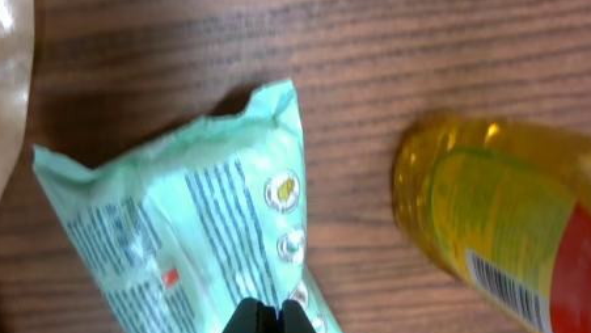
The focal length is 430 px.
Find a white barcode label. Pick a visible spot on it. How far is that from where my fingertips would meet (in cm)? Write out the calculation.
Where the fingertips would meet: pixel (262, 321), depth ≈ 9.5 cm
White barcode label: pixel (520, 299), depth ≈ 11.7 cm
Forward = object depth − fingertip depth = 11.7 − 9.5 = 2.2 cm
Right of the fingertips ≈ 7.2 cm
Down from the fingertips ≈ 0.2 cm
Distance = √(forward² + right² + down²) = √(2.2² + 7.2² + 0.2²) = 7.5 cm
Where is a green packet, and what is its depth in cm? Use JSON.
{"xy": [182, 216], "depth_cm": 12.7}
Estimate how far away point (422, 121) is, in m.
0.170
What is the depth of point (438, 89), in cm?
16.8
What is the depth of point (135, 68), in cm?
14.0
